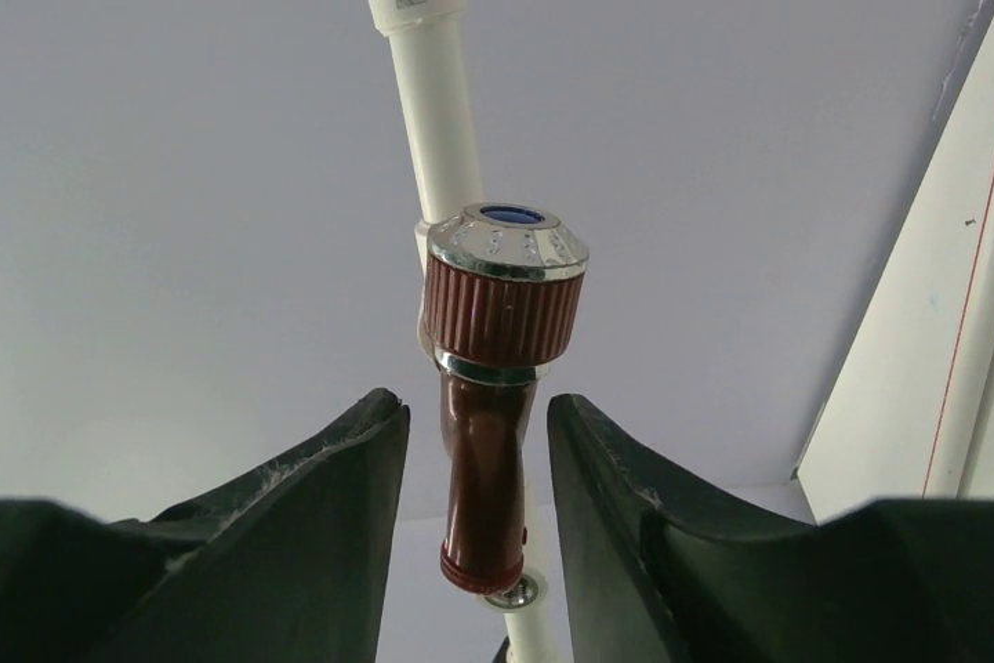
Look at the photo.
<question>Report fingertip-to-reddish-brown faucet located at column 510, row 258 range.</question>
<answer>5.3 cm</answer>
